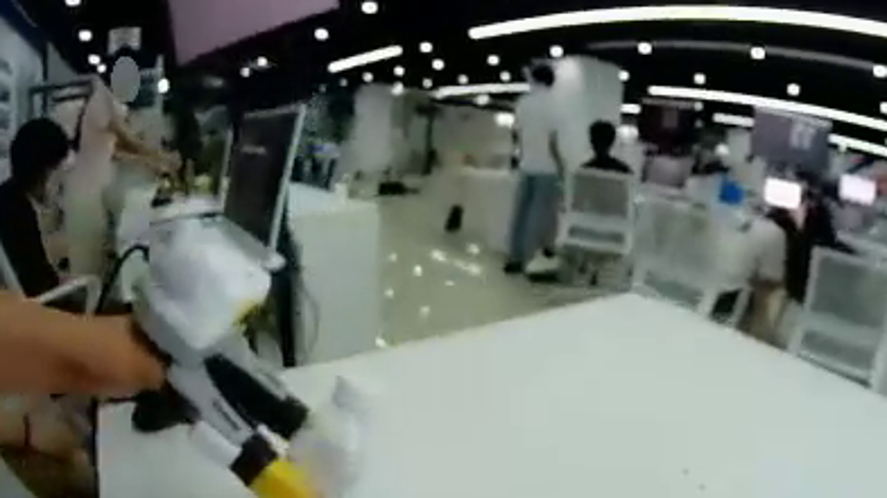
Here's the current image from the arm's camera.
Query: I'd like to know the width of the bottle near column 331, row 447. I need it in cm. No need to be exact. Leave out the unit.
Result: 4
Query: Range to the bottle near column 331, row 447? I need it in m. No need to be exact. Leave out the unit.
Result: 0.29
